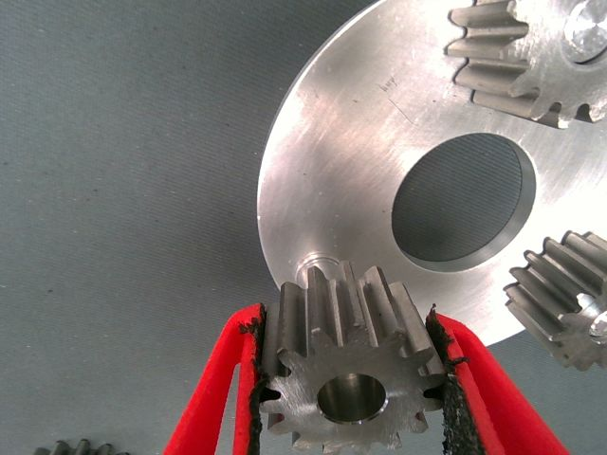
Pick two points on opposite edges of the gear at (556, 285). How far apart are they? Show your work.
Physical span ≈ 4.1 cm
Endpoints: (556, 242), (556, 357)
Apparent span = 357 − 242 = 115 px
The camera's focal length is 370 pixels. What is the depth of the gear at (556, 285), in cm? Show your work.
Distance from the camera = focal length × physical span / apparent span = 370 × 4.1 / 115 = 13.2 cm
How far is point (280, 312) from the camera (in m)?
0.084
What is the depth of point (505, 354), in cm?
17.9
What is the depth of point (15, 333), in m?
0.138
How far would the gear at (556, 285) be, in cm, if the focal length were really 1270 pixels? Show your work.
Distance from the camera = focal length × physical span / apparent span = 1270 × 4.1 / 115 = 45.3 cm
